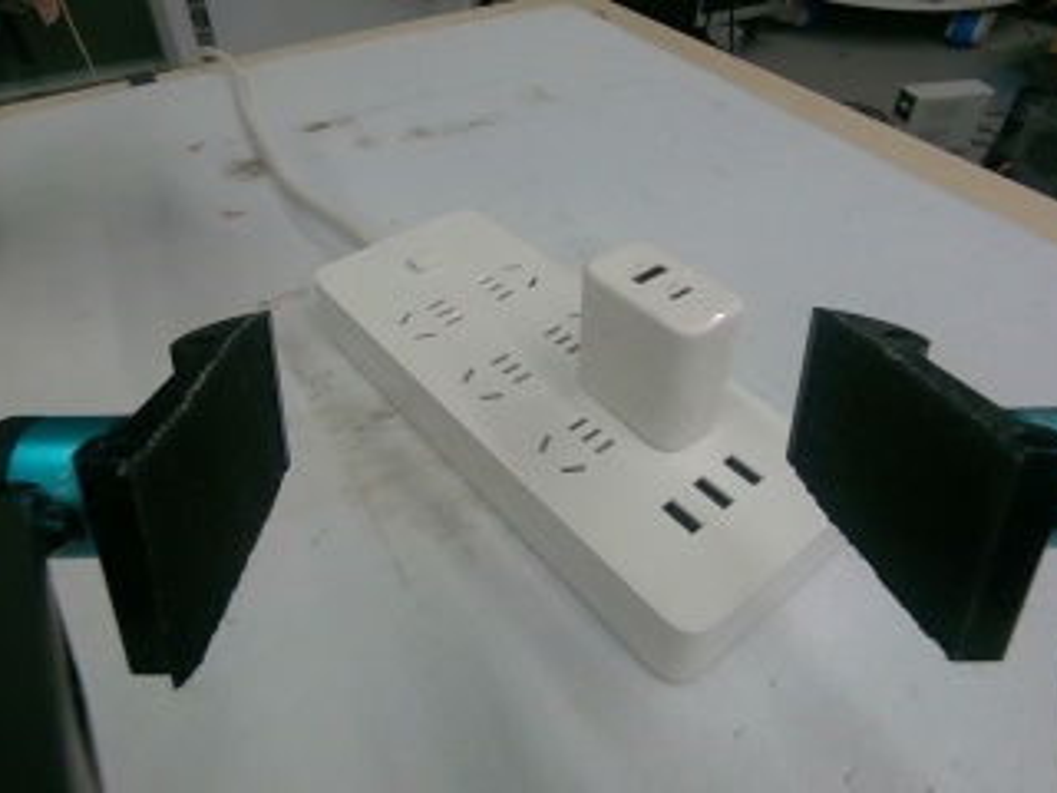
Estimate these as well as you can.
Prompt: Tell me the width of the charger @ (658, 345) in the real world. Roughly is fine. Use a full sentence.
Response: The physical width of the charger @ (658, 345) comes out to 5 centimeters.

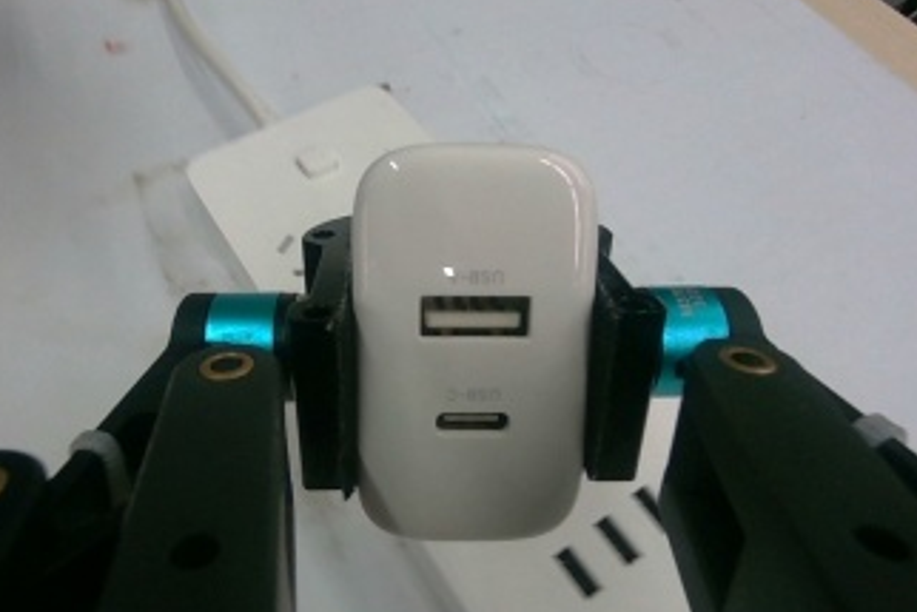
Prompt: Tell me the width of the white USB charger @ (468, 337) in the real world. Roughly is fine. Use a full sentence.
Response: The physical width of the white USB charger @ (468, 337) comes out to 3 centimeters.

